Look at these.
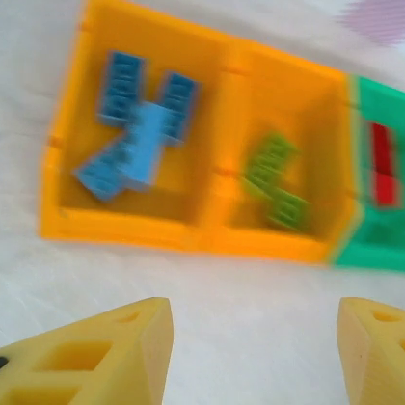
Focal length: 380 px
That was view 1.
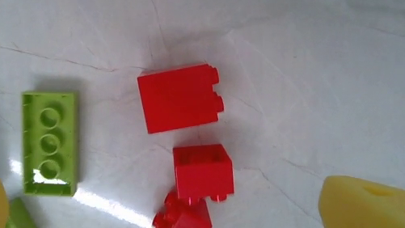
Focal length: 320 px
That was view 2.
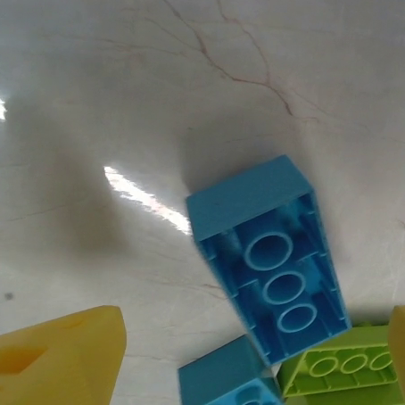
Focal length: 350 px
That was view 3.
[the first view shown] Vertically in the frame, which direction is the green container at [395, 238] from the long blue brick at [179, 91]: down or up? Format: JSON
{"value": "down"}
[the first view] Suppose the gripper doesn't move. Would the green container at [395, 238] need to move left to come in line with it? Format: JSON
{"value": true}
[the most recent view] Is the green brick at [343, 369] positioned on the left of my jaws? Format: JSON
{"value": false}
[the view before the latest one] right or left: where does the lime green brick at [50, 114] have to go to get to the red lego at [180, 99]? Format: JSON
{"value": "right"}
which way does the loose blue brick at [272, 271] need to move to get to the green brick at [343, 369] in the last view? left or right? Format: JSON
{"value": "right"}
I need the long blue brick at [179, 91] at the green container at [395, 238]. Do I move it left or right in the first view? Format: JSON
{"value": "right"}
